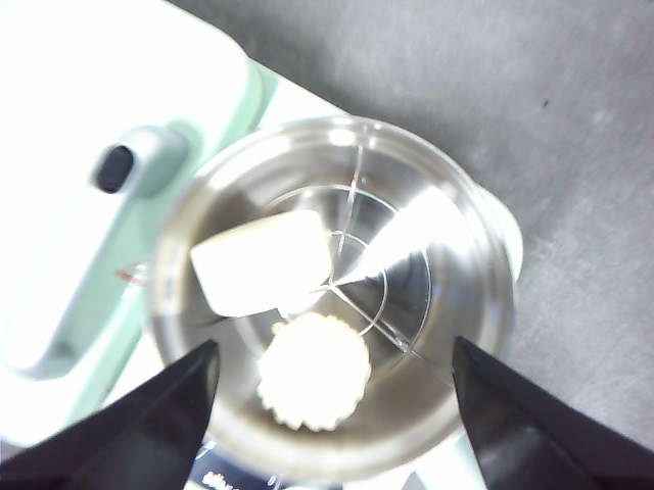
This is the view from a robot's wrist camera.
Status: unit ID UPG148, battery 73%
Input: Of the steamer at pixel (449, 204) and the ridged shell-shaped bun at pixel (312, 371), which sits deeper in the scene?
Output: the ridged shell-shaped bun
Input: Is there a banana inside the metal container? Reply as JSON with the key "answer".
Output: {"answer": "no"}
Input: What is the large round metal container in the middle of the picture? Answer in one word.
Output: Pot
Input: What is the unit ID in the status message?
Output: The unit ID is UPG148.
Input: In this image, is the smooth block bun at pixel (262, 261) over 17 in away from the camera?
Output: no
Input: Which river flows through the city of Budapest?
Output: The Danube flows through Budapest.
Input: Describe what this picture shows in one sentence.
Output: A shiny metal pot with a wire rack inside holds two pale bun-like items, one blocky and smooth and one round with ridged edges, next to a white and pale green appliance on a grey surface.
